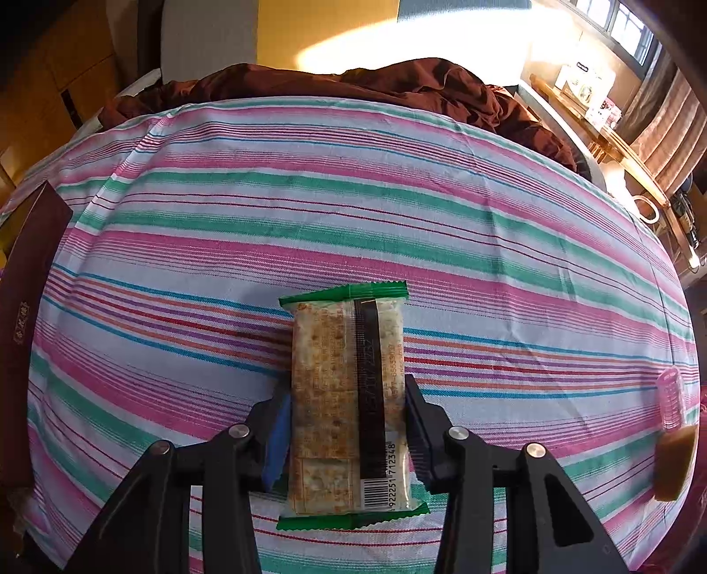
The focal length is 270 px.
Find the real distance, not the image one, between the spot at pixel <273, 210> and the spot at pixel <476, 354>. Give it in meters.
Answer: Roughly 0.148 m.
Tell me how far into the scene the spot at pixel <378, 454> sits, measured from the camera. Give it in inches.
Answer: 3.6 in, roughly.
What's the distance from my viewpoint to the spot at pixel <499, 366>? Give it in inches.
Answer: The spot at pixel <499, 366> sits about 5.2 in away.
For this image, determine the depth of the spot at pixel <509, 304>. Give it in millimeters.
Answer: That's 148 mm.
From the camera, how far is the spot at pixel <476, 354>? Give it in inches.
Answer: Approximately 5.3 in.
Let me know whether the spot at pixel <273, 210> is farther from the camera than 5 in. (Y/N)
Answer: Y
